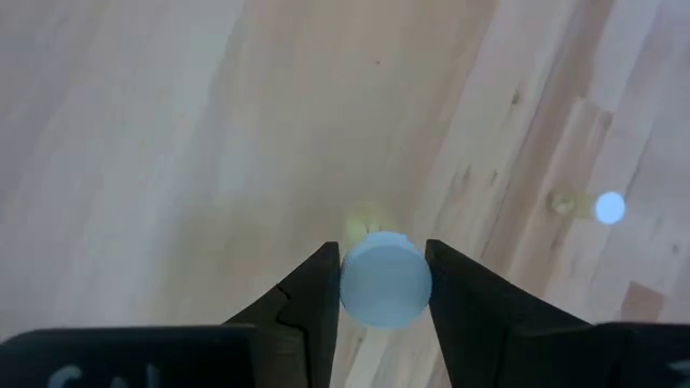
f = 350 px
Would the white cap @ (384,282) be farther from the viewpoint than pixel (313,49)? (Y/N)
N.
So how far away from us is pixel (537,333) in this picture? Give it in cm. Digits only.
5.3
I want to know how far pixel (197,109) is from the camera. Give it in cm. Digits only.
15.1
What's the camera depth reading for pixel (224,204)? Give it in cm. Digits only.
15.4
What is the distance between pixel (259,253) and the white cap @ (384,282), measured point to point? Give it in cm. Digits only.
8.1
If I drew a straight line from pixel (222,237) to pixel (313,49), how long would it be? Give it in cm. Digits only.
9.3
